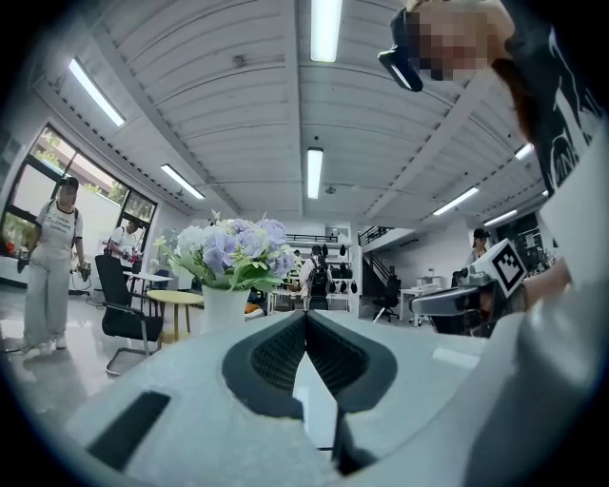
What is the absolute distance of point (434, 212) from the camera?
265.2cm

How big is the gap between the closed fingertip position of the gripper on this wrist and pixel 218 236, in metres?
0.152

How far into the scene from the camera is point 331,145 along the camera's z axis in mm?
1926

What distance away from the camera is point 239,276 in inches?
6.30

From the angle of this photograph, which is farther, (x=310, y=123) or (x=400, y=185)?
(x=400, y=185)

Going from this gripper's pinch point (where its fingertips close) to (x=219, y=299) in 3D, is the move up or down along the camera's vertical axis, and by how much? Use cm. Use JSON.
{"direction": "down", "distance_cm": 3.2}

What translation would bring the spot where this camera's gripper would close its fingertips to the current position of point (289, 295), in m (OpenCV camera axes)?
(-0.294, 1.062, 2.647)

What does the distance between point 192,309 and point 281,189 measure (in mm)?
3657

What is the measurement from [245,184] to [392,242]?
18.574ft

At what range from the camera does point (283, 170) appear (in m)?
2.546

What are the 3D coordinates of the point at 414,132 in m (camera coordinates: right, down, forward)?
(1.550, -1.509, 1.429)

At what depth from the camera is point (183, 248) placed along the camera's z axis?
6.47 inches

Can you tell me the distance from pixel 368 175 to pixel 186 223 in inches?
204.55

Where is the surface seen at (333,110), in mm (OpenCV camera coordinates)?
(362, -1589, 1390)

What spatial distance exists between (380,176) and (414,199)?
138.5cm

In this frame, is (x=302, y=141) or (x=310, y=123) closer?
(x=310, y=123)

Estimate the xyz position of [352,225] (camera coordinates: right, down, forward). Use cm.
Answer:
(141.8, -40.9, 405.5)

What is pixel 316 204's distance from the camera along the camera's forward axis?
12.316 feet

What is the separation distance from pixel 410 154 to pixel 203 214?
209.81 inches

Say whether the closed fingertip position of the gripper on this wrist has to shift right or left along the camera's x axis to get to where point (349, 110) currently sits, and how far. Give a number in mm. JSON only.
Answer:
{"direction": "right", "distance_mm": 551}

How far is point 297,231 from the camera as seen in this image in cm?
532.8

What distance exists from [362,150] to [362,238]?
4965 mm

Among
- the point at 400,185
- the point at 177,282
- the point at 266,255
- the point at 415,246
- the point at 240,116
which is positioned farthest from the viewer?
the point at 415,246

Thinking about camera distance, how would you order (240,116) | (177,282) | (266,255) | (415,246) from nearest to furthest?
(266,255) → (240,116) → (177,282) → (415,246)

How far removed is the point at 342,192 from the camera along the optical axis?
317.9 cm

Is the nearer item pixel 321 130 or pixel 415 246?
pixel 321 130

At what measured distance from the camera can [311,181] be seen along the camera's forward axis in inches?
88.24
